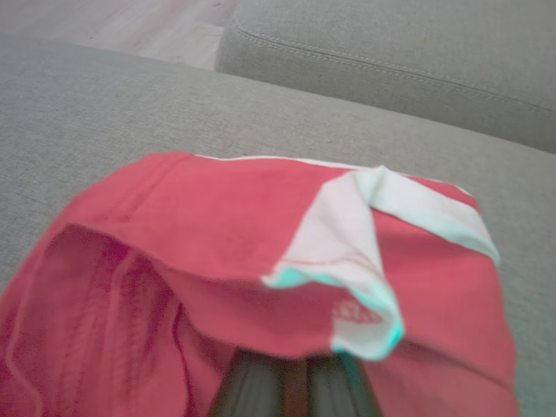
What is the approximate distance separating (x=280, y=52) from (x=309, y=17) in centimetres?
5.1

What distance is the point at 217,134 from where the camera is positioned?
17.9 cm

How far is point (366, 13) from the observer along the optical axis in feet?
1.10

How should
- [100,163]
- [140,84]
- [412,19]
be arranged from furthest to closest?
1. [412,19]
2. [140,84]
3. [100,163]

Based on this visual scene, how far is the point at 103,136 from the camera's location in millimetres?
178

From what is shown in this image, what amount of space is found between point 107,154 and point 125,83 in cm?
7.9

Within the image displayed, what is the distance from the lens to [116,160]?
0.542ft

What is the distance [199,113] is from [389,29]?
0.846 feet

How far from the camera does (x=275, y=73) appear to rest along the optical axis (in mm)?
361

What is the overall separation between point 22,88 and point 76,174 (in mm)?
117

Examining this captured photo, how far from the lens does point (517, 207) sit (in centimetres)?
14.7

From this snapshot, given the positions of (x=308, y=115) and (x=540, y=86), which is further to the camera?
(x=540, y=86)

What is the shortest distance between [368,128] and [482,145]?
0.252ft

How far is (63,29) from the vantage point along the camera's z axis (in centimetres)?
106.8

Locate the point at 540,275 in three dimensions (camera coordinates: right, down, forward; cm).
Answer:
(12.3, 3.1, 12.2)

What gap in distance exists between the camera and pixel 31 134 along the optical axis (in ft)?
0.59

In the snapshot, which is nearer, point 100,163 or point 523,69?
point 100,163

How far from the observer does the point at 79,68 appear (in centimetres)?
23.3

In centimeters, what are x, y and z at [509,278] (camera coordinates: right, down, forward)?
(10.6, 3.2, 12.1)

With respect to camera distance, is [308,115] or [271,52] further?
[271,52]

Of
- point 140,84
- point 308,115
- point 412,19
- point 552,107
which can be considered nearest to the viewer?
point 308,115

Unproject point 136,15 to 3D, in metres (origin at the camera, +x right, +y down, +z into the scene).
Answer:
(-0.518, -0.709, 1.112)

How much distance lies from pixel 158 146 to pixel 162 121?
0.078 feet
